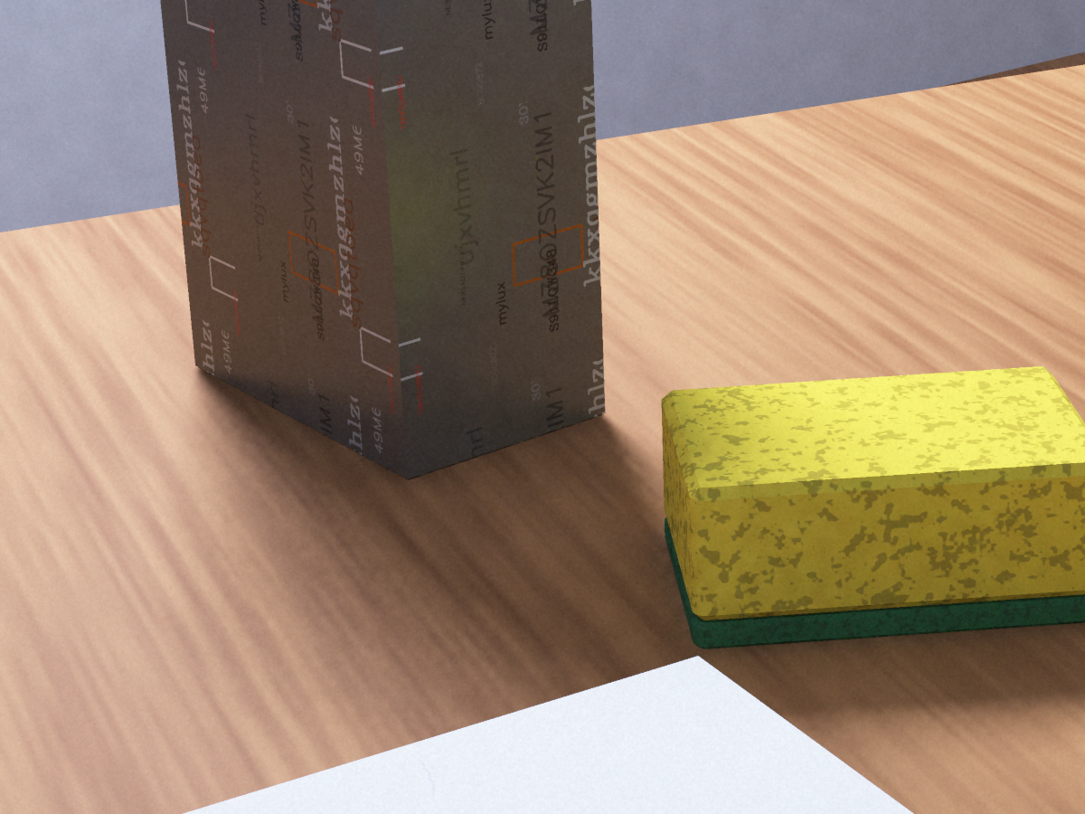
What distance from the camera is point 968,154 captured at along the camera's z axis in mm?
851

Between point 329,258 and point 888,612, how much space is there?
0.166m

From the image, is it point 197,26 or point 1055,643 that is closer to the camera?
point 1055,643

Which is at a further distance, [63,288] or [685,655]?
[63,288]

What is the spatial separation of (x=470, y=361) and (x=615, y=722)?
19.6 centimetres

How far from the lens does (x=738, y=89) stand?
13.274 feet

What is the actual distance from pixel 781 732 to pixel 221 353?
0.282 meters

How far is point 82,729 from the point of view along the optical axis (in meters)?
0.533

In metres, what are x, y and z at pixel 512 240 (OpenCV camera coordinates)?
(-0.007, -0.039, 0.635)

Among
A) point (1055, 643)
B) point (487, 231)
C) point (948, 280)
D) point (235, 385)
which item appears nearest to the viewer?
point (1055, 643)

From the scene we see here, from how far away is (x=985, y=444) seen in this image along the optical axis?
55.5cm

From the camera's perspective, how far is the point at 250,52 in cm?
64.2

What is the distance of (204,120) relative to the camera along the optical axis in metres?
0.669

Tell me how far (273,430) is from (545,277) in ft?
0.262

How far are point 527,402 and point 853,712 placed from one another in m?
0.152

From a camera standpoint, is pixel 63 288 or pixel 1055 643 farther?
pixel 63 288

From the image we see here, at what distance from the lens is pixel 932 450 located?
553mm

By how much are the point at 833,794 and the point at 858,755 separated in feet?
0.271

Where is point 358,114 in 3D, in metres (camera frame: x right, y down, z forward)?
(-0.041, -0.065, 0.611)

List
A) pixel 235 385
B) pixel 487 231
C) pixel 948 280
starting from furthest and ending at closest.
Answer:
pixel 948 280
pixel 235 385
pixel 487 231

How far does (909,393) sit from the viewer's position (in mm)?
581

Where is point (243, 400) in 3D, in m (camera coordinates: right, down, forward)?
(-0.075, -0.002, 0.687)

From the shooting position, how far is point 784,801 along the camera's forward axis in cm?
42.9
